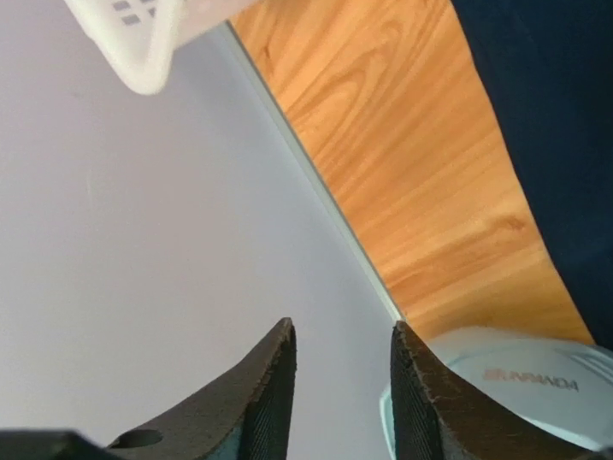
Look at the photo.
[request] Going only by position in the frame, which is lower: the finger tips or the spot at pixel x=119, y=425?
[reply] The spot at pixel x=119, y=425.
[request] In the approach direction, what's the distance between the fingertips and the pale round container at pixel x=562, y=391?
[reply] Approx. 0.7in.
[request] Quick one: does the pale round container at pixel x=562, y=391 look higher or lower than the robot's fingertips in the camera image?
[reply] Lower.
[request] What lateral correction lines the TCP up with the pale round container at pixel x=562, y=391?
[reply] Right by 3.3in.
